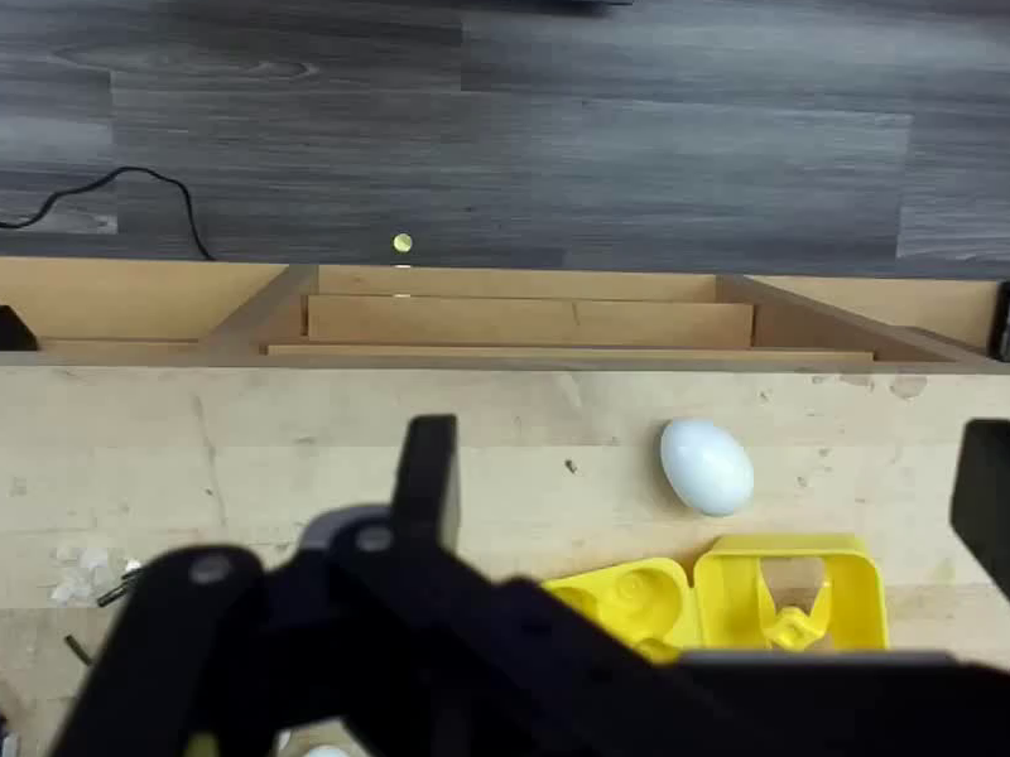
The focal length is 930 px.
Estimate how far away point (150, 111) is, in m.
1.44
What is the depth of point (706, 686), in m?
0.09
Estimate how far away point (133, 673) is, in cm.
9.0
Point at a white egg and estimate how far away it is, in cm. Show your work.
Pixel: (708, 467)
Edge pixels: (707, 422), (707, 514)
Apparent span = 514 - 422 = 92 px
Real span ≈ 5.2 cm
Distance from the camera = focal length * real span / apparent span = 930 * 5.2 / 92 = 52.6 cm
